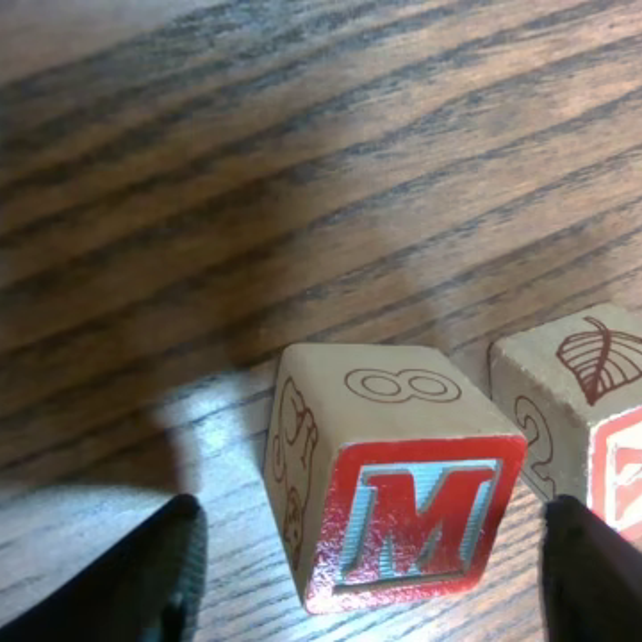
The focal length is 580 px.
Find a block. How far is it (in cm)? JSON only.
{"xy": [393, 448], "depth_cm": 7.5}
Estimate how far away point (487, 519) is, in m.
0.085
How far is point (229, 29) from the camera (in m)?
0.076
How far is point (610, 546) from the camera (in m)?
0.075
